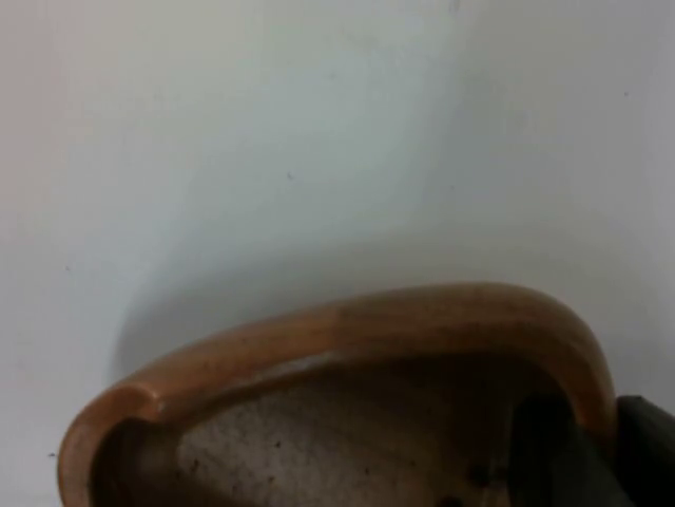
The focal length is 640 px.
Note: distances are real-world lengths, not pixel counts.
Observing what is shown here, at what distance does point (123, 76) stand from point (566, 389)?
0.338 feet

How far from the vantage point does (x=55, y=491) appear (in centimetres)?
13.6

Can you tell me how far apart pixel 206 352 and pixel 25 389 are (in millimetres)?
48

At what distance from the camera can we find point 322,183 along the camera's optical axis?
0.431 ft

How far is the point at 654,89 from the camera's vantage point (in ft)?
0.426

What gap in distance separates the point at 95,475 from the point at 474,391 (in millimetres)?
72

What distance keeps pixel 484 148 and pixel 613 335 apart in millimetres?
47

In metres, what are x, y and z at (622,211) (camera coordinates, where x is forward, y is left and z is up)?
(0.132, -0.058, 0.012)

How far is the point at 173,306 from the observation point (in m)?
0.133

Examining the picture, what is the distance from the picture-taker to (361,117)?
13.0cm

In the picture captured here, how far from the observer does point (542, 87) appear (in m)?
0.130

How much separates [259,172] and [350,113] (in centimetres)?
2.2

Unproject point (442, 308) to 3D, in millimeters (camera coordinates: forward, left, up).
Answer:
(111, -18, -6)

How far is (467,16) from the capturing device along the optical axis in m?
0.129

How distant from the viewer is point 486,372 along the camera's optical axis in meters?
0.119

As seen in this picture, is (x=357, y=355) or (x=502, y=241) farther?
(x=502, y=241)

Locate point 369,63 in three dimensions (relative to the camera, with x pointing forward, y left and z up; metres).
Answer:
(0.130, -0.007, 0.042)

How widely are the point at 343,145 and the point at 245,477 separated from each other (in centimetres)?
7.0

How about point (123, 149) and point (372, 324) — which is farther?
point (123, 149)

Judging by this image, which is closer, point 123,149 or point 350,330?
point 350,330

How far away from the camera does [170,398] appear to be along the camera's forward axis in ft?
0.363
